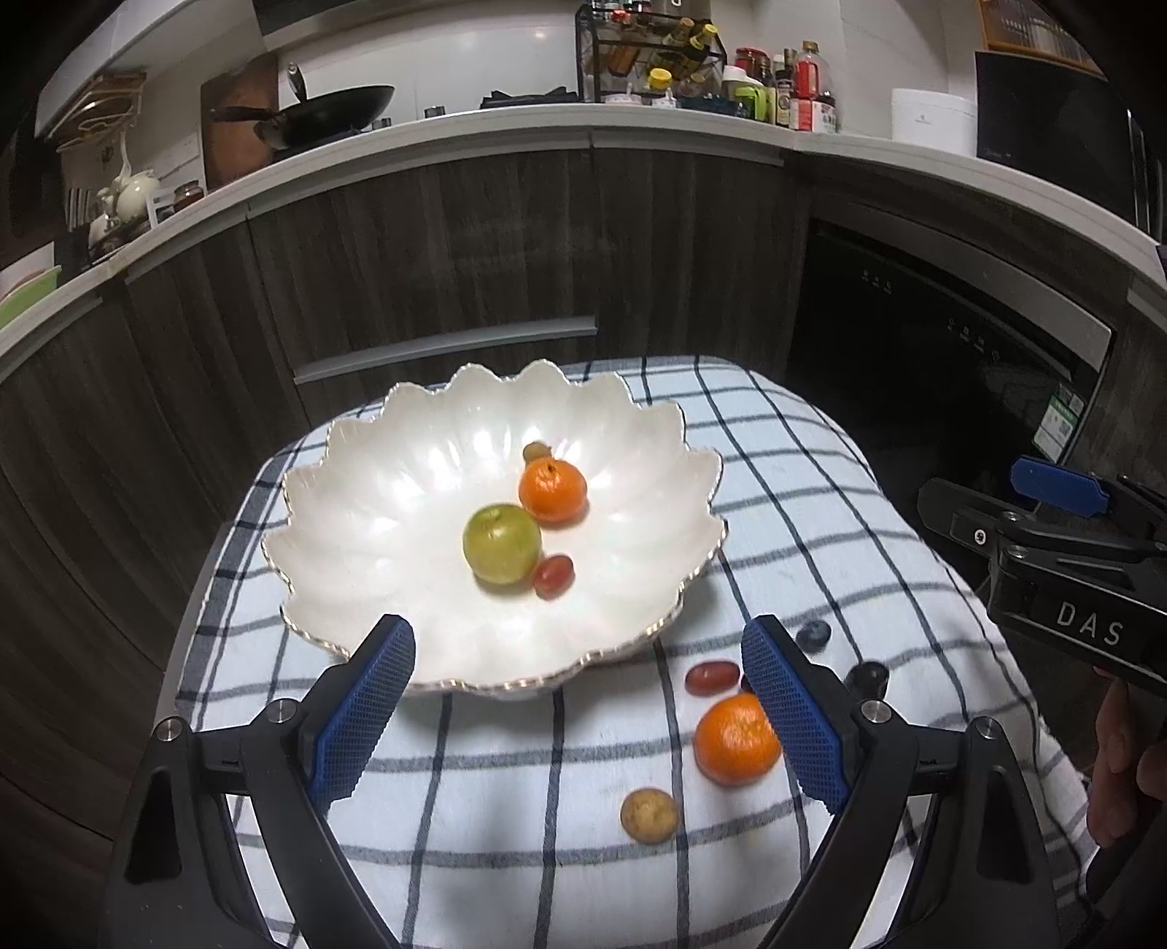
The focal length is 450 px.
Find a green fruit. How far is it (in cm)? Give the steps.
Position in the image: (500, 539)
Edge pixels: (501, 504), (501, 585)
Apparent span = 585 - 504 = 81 px
Real span ≈ 4.7 cm
Distance from the camera = focal length · real span / apparent span = 450 · 4.7 / 81 = 26.1 cm
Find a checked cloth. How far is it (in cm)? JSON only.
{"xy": [480, 831], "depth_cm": 16.5}
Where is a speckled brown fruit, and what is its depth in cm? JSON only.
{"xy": [650, 818], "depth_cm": 15.2}
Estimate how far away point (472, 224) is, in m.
0.604
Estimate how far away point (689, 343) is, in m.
0.813
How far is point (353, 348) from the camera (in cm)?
70.1
